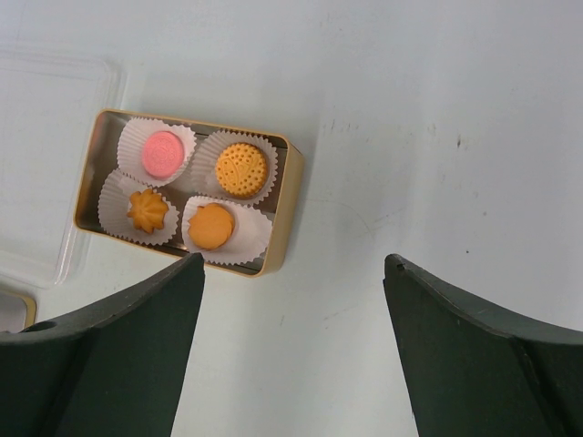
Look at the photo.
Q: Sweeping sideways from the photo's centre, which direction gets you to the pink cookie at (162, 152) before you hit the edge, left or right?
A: Left
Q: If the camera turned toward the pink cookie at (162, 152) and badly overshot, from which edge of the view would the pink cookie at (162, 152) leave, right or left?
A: Right
